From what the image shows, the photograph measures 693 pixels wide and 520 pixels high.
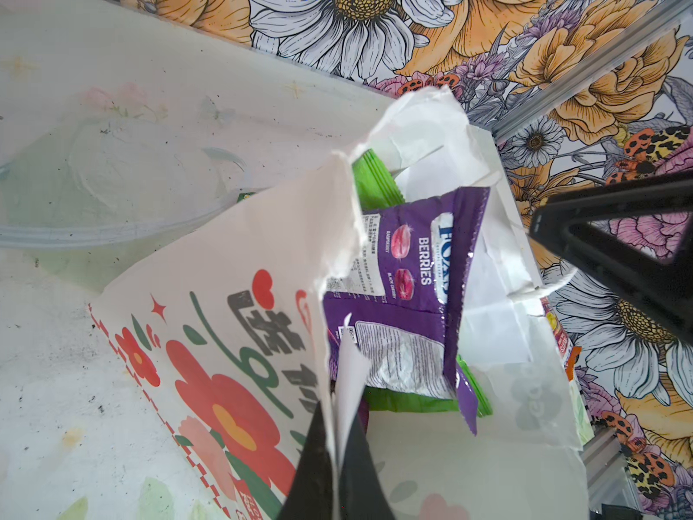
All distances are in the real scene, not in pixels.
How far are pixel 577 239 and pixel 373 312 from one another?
10.3 centimetres

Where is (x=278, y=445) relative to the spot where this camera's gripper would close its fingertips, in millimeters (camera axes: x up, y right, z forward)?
(-18, -22, 17)

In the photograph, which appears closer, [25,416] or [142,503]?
[25,416]

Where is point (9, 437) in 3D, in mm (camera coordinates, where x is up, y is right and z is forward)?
(-129, -262, 221)

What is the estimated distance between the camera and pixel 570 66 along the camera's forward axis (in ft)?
2.234

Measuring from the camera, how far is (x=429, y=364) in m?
0.154

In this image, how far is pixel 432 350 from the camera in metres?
0.151

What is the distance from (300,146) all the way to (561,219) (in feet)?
1.256

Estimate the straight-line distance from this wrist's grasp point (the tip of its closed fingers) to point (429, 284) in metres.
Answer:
0.074

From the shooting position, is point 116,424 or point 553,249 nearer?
point 553,249

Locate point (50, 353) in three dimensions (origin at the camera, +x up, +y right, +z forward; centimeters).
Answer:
(-7.6, -25.5, 24.5)

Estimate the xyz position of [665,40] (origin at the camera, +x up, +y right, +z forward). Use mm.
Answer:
(405, 630, 587)

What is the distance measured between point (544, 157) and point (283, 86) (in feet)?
2.276

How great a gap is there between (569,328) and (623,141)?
1.349 ft

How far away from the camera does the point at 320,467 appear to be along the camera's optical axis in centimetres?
6.8

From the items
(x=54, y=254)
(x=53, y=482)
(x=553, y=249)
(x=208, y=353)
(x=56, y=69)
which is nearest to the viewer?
(x=208, y=353)

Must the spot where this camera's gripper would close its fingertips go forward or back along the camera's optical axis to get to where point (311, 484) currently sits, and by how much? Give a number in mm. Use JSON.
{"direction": "back", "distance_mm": 31}

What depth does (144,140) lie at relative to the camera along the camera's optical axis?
0.331m

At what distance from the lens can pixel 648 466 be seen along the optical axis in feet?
2.110

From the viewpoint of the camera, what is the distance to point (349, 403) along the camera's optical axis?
74mm

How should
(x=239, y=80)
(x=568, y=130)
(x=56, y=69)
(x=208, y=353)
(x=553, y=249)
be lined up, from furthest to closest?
(x=568, y=130) > (x=239, y=80) > (x=56, y=69) > (x=553, y=249) > (x=208, y=353)

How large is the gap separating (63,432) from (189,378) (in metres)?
0.202

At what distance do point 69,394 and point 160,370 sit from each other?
0.543ft

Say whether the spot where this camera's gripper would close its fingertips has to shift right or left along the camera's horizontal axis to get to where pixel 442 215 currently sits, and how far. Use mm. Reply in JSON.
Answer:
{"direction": "right", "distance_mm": 47}

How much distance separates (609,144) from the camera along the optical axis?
66.8 centimetres

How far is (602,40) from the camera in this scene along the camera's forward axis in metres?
0.628

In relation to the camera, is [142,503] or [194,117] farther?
[194,117]
